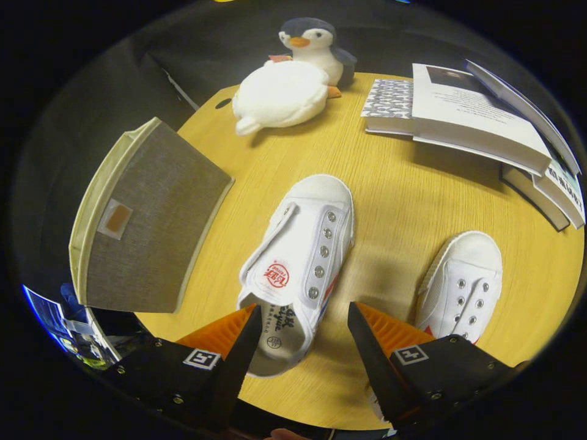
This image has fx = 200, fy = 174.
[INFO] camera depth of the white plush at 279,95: 22.9 centimetres
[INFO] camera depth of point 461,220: 16.9 centimetres
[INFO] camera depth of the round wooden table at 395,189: 21.3 centimetres
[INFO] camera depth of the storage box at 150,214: 18.7 centimetres
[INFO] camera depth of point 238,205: 28.7 centimetres
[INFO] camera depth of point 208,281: 26.1 centimetres
